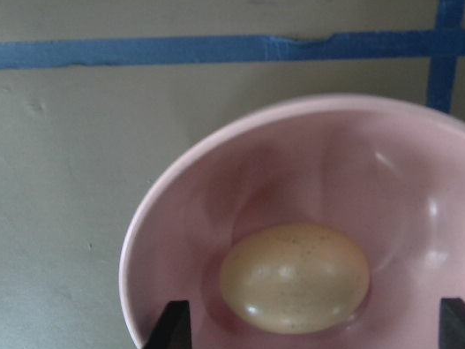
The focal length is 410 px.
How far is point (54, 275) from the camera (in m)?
0.20
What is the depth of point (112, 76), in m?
0.16
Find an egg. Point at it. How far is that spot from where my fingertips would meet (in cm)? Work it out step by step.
Where the fingertips would meet: pixel (311, 308), depth ~ 16.0 cm
Egg: pixel (292, 279), depth ~ 15.1 cm
Forward = object depth - fingertip depth = 15.1 - 16.0 = -0.9 cm
Right of the fingertips ~ -0.8 cm
Down from the fingertips ~ -1.4 cm
Total distance = sqrt(forward**2 + right**2 + down**2) = sqrt((-0.9)**2 + (-0.8)**2 + (-1.4)**2) = 1.8 cm
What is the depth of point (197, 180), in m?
0.14
